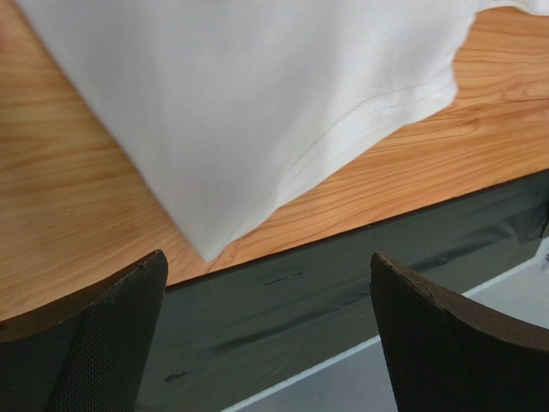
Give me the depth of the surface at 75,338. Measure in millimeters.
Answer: The depth is 77 millimeters.
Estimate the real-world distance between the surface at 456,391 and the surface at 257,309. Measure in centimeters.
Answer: Estimated: 15.5 centimeters.
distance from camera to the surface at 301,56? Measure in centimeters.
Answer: 15.8 centimeters, roughly.
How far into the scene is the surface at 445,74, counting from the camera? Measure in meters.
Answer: It's 0.195 meters away.
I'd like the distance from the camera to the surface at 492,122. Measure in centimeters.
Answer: Looks like 25.3 centimeters.
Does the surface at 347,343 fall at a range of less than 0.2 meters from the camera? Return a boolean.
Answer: False
